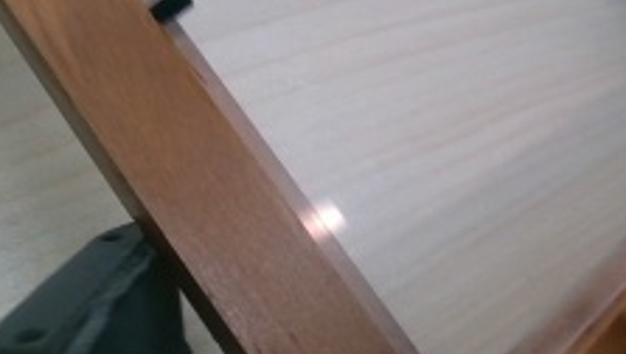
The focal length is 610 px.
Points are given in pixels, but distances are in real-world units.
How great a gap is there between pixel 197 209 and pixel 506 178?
117 millimetres

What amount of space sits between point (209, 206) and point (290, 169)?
64 millimetres

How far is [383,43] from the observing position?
7.11 inches

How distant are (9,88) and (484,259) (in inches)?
4.61

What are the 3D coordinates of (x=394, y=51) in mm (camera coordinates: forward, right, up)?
(180, 24, 37)

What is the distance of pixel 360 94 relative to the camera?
16.7 cm

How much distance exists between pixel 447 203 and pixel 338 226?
0.035 m

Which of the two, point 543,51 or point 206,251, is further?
point 543,51

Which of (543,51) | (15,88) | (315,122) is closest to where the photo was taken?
(15,88)

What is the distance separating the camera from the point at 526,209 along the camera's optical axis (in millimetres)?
168

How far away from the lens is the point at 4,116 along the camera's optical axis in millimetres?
129

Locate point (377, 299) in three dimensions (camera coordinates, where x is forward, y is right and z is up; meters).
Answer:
(0.127, 0.014, -0.026)

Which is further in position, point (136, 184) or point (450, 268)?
point (450, 268)

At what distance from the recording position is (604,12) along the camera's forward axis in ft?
0.774

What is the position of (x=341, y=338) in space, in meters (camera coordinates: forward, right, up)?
(0.075, 0.004, -0.020)

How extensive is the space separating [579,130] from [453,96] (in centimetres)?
4.8

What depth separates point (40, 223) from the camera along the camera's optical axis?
121 millimetres

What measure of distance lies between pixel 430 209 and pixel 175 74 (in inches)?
3.56

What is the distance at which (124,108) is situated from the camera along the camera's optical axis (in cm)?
7.9

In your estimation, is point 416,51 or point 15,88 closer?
point 15,88

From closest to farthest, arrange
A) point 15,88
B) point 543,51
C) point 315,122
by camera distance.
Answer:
point 15,88
point 315,122
point 543,51

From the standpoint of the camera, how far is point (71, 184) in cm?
12.7

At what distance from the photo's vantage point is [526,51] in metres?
0.204
